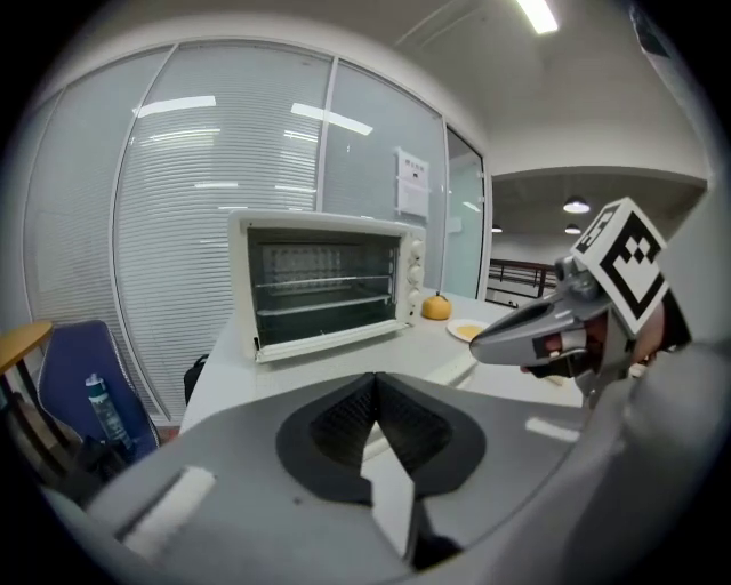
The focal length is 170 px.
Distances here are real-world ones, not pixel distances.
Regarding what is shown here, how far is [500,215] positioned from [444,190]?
5398mm

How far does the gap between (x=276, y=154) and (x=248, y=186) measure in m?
0.214

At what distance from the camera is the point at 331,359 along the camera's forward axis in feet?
1.016

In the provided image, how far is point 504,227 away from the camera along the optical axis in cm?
469.5

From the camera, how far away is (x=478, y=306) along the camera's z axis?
0.629m

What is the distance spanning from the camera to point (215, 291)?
2.093 feet

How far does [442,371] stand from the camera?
0.205 metres

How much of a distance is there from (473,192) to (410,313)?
199.4cm

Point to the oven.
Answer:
(324, 281)

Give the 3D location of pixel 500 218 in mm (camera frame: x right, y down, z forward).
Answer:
(4551, -2409, 4698)

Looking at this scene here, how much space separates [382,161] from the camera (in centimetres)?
93.7

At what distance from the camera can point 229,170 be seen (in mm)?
558

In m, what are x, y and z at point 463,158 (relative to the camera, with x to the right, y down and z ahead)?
(1.041, -1.419, 1.434)

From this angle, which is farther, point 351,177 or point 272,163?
point 351,177

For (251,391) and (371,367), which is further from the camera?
(371,367)

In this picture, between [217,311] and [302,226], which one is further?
[217,311]

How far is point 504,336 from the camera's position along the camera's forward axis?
12.5 centimetres

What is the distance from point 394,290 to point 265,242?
0.365 metres
